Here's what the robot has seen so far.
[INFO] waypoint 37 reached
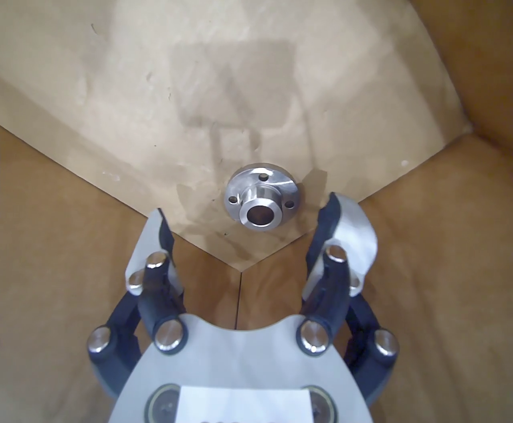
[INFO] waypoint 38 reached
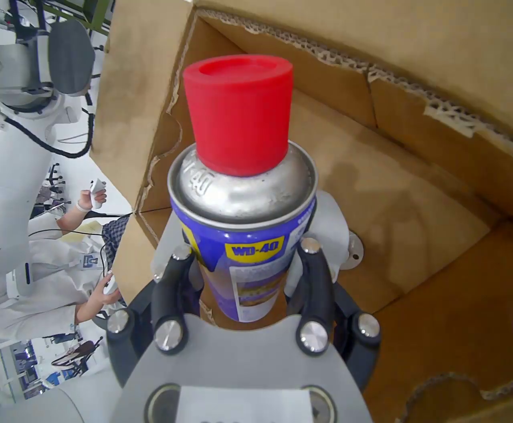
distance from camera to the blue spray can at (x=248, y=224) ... 6.6 centimeters
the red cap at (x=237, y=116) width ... 3.3 centimeters
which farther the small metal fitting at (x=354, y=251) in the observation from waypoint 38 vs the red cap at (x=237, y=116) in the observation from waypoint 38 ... the small metal fitting
